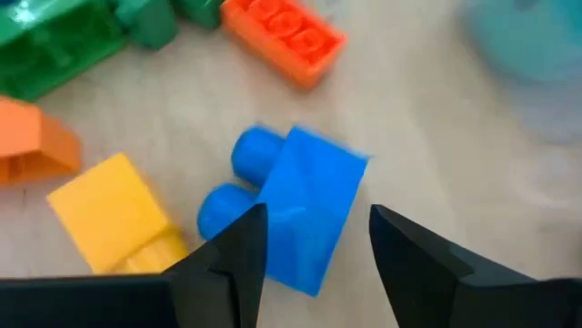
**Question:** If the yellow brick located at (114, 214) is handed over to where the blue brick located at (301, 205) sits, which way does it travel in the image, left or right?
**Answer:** Right

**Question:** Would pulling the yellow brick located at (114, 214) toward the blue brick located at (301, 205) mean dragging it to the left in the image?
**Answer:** No

